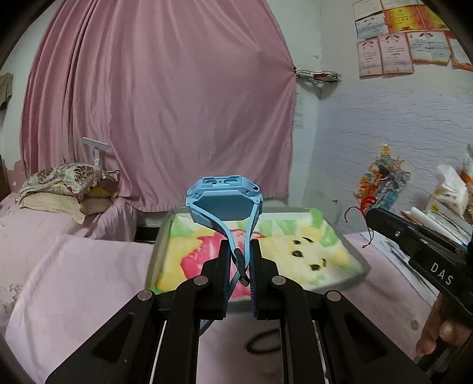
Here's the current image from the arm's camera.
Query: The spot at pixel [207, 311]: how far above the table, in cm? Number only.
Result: 15.0
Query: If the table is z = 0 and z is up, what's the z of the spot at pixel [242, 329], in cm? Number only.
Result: 0.0
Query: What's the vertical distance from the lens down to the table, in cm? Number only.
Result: 22.0
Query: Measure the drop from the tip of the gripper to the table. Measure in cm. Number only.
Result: 13.5
